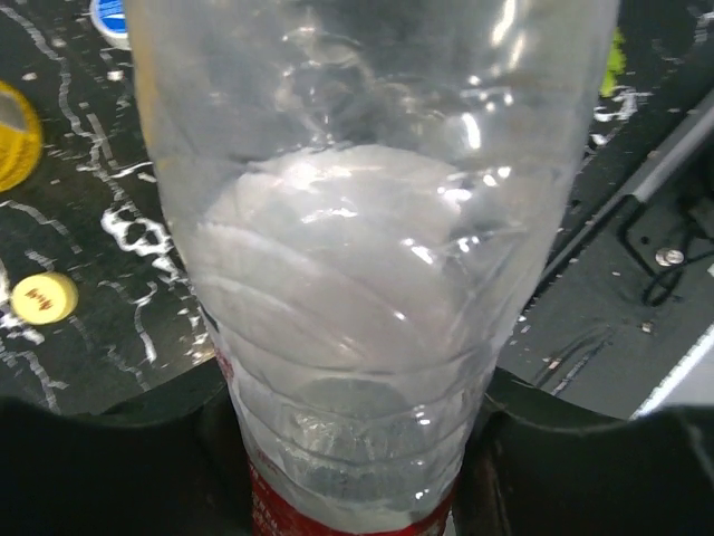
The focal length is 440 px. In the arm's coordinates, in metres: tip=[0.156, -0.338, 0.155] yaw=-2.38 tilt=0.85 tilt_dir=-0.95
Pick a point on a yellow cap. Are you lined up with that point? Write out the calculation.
Yellow cap: at (42, 298)
Where the gripper would land, going straight down: (322, 296)
Error right in the picture ~ -0.168 m
Error up in the picture ~ 0.000 m
Picture right, in the arm's axes = (cos(yaw), sin(yaw)) = (cos(-2.38), sin(-2.38)) = (-0.724, -0.690)
Picture up, in the arm's axes = (-sin(yaw), cos(yaw)) = (0.690, -0.724)
Move = error right * picture right + error up * picture up = -0.168 * (-0.724, -0.690) + 0.000 * (0.690, -0.724) = (0.122, 0.116) m
Goal = tip + move = (0.156, -0.338) + (0.122, 0.116) = (0.278, -0.222) m
Length of the move = sqrt(0.122**2 + 0.116**2) = 0.168 m
Lined up (within 0.02 m)? 0.168 >= 0.02, so no
